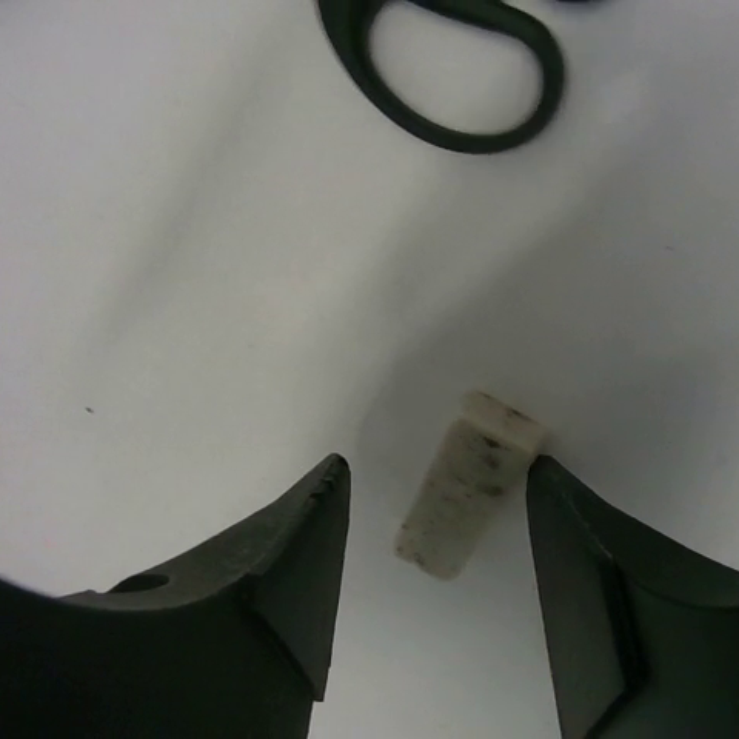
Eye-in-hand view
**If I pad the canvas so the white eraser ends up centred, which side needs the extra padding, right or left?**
Right.

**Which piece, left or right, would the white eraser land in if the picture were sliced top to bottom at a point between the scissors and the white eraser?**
Right.

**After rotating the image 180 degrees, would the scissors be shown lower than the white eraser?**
Yes.

